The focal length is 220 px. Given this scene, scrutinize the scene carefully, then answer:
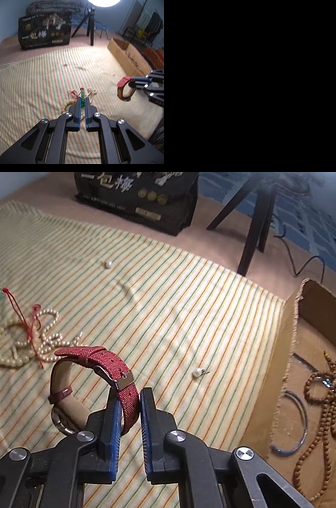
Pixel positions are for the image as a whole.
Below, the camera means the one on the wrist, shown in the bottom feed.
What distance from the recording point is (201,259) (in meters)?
0.30

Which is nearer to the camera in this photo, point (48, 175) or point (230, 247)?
point (230, 247)

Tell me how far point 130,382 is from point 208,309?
0.573ft

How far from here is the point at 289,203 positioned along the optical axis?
70.3 centimetres

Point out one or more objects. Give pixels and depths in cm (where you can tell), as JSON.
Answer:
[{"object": "tripod", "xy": [256, 218], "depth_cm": 27.0}, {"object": "metal bangle", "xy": [292, 421]}, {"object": "shallow cardboard box", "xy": [292, 329], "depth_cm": 19.4}, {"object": "wristwatch", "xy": [100, 362], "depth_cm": 11.0}, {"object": "striped cloth", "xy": [171, 300], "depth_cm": 25.6}, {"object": "black printed bag", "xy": [139, 182], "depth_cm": 29.6}]

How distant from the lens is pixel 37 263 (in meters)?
0.25

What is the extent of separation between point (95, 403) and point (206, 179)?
2.401ft

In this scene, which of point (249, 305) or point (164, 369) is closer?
point (164, 369)

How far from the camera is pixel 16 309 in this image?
0.21 metres

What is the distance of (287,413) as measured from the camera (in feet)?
0.68

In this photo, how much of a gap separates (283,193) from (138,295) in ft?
3.34

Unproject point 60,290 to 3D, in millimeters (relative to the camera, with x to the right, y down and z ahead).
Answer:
(-125, -59, 232)

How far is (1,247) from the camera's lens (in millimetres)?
248

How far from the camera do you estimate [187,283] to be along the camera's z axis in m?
0.28

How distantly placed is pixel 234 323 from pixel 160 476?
0.22 m

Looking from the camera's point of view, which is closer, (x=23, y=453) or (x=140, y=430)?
(x=23, y=453)

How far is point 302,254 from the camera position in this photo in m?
0.42

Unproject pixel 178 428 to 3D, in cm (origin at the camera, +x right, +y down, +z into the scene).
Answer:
(1.1, 7.8, 18.4)
